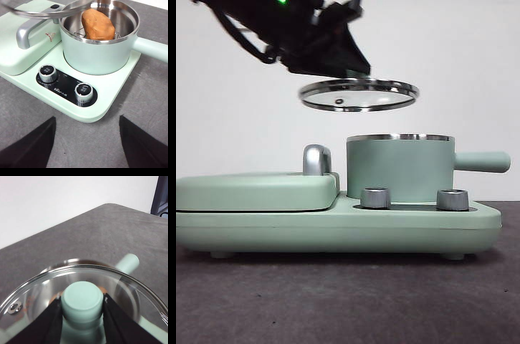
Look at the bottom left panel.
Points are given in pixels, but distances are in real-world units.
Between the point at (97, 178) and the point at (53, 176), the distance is 10 in.
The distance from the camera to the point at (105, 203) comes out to 37 in.
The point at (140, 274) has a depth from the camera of 19 in.
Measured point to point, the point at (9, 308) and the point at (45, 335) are 4 in apart.
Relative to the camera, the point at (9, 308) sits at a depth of 6 in.
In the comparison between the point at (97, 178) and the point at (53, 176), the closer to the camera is the point at (53, 176).
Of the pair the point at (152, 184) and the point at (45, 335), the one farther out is the point at (152, 184).
